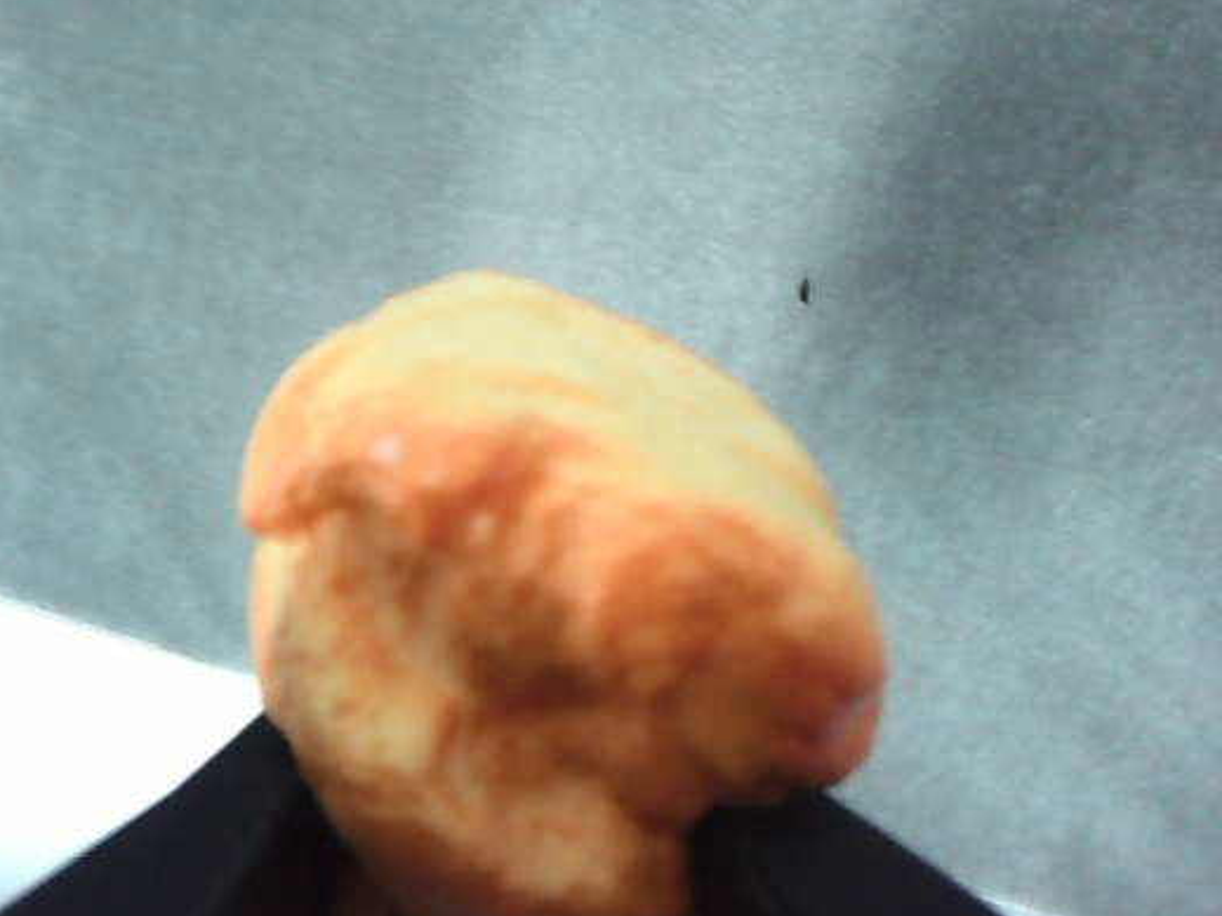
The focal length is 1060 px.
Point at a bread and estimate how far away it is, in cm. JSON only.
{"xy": [552, 603], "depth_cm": 7.3}
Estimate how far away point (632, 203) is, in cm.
25.2
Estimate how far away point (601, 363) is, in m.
0.094
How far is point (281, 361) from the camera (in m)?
0.289
